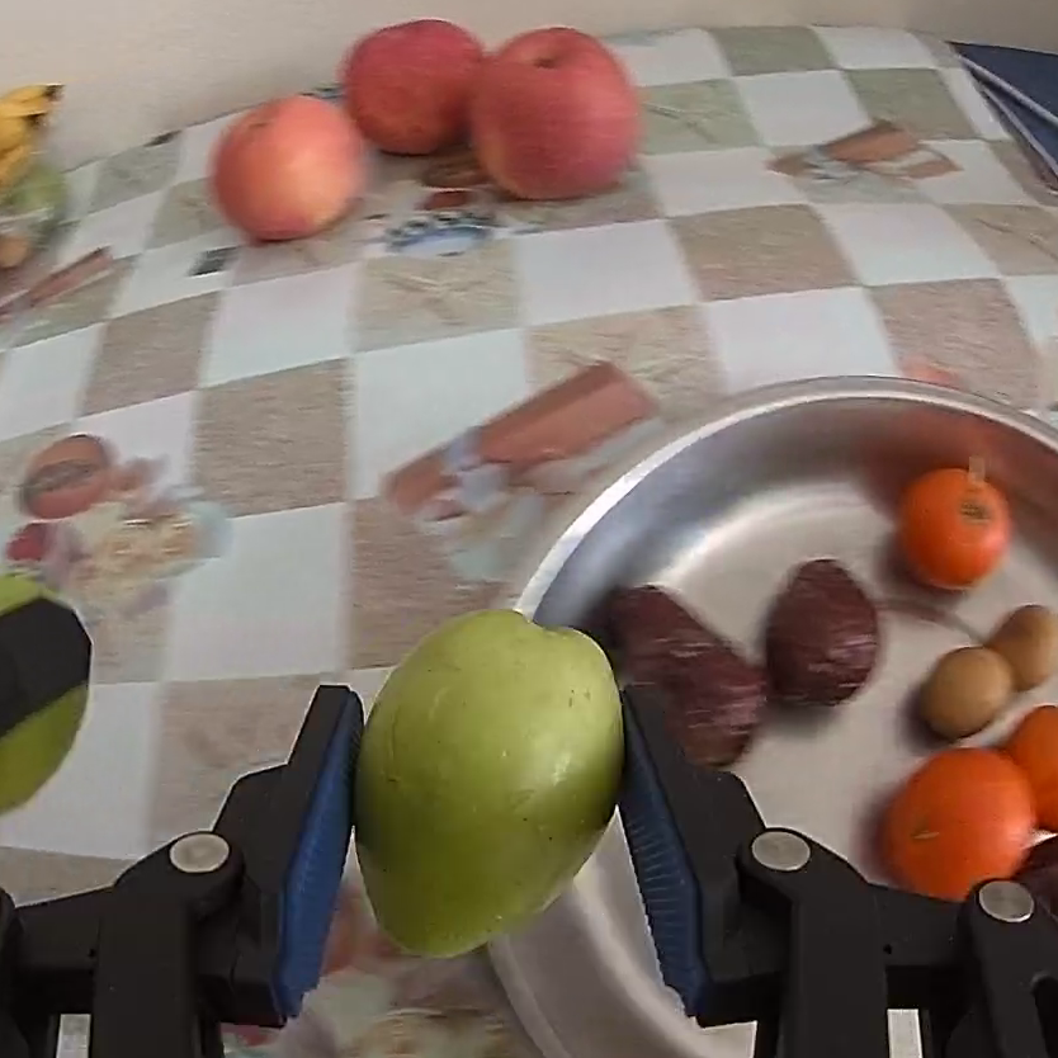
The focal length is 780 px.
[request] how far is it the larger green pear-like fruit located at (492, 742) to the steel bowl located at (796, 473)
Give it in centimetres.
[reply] 17.1
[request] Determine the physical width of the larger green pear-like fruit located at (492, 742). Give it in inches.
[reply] 1.4
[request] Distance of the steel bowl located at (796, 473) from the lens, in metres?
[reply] 0.232
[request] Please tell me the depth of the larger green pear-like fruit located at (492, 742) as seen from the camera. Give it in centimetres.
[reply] 9.8
